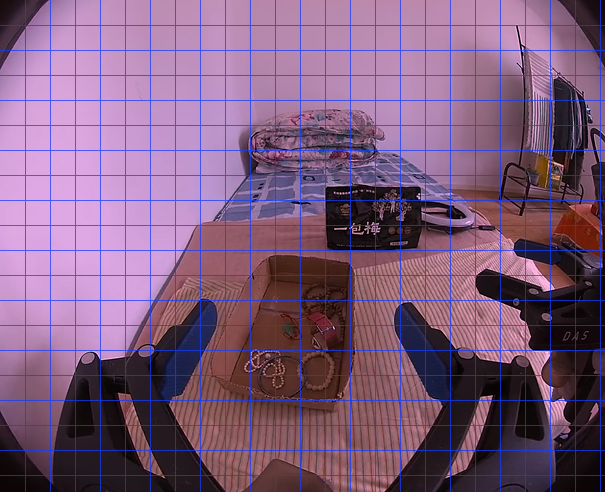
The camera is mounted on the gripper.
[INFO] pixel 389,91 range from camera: 140.3cm
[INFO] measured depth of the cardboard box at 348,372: 24.8cm
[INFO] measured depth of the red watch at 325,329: 30.5cm
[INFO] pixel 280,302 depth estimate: 41.6cm
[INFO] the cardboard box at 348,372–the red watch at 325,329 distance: 7.3cm
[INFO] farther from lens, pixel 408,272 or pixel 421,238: Pixel 421,238
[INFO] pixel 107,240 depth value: 31.5cm
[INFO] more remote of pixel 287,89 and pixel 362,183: Pixel 287,89
